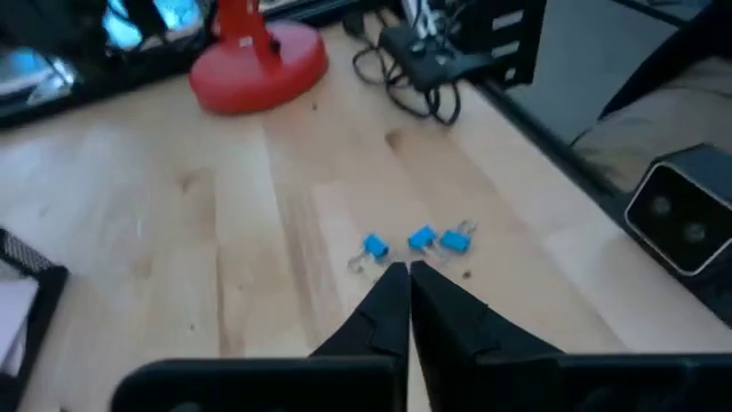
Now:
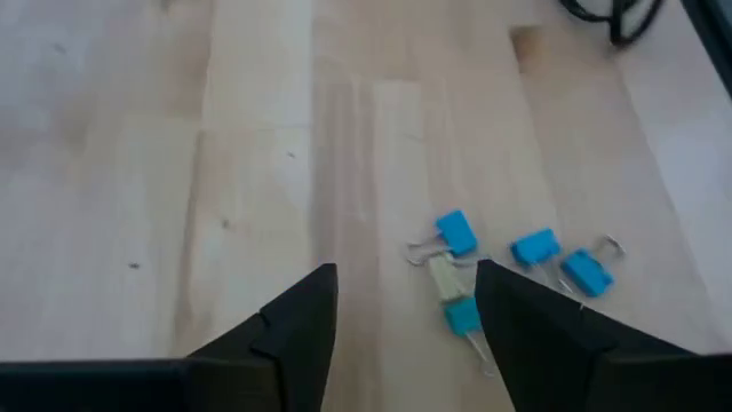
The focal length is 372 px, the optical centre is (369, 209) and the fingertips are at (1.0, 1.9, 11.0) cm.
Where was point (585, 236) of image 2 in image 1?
[450, 223]
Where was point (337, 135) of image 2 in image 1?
[297, 222]
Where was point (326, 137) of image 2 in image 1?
[291, 224]
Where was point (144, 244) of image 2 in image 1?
[195, 313]
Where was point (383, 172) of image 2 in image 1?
[327, 230]
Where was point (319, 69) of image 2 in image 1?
[278, 191]
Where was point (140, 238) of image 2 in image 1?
[191, 311]
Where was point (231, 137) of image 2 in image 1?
[236, 243]
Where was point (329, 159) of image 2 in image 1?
[295, 235]
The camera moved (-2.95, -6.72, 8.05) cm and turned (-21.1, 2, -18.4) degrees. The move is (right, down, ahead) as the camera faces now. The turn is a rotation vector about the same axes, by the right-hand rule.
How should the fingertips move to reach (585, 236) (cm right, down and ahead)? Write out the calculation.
In image 1: (450, 223)
Lens distortion: small
Corrected for the turn = (450, 223) rotated by (21.1, -2, 18.4) degrees = (453, 109)
Shift in x = 453 - 585 = -132 px
Pixels from centre = 453 - 369 = 84 px
Depth = (focal length × move right - pixels from centre × move ahead) / shift = (372 × (-2.95) - 84 × 8.05) / (-132) = (-1097.4 - 676.2) / (-132) = -1773.6 / (-132) = 13.4 cm
Right of the camera = (x - centre x) × depth / focal length = (585 - 369) × 13.4 / 372 = 7.8 cm
Down from the camera = (y - centre y) × depth / focal length = (236 - 209) × 13.4 / 372 = 1.0 cm
Offset = (right, down, depth) - fingertips = (7.8, 1.0, 13.4) - (1.0, 1.9, 11.0) = (6.8, -0.9, 2.4) cm
Between the fingers? no
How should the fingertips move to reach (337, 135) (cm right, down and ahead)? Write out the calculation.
In image 1: (297, 222)
Lens distortion: small
Corrected for the turn = (297, 222) rotated by (21.1, -2, 18.4) degrees = (301, 54)
Shift in y = 54 - 135 = -81 px
Pixels from centre = 54 - 209 = -155 px
Depth = (focal length × move down - pixels from centre × move ahead) / shift = (372 × (-6.72) - (-155) × 8.05) / (-81) = (-2499.84 - (-1247.75)) / (-81) = -1252.09 / (-81) = 15.5 cm
Right of the camera = (x - centre x) × depth / focal length = (337 - 369) × 15.5 / 372 = -1.3 cm
Down from the camera = (y - centre y) × depth / focal length = (135 - 209) × 15.5 / 372 = -3.1 cm
Offset = (right, down, depth) - fingertips = (-1.3, -3.1, 15.5) - (1.0, 1.9, 11.0) = (-2.3, -5.0, 4.5) cm
Between the fingers? no
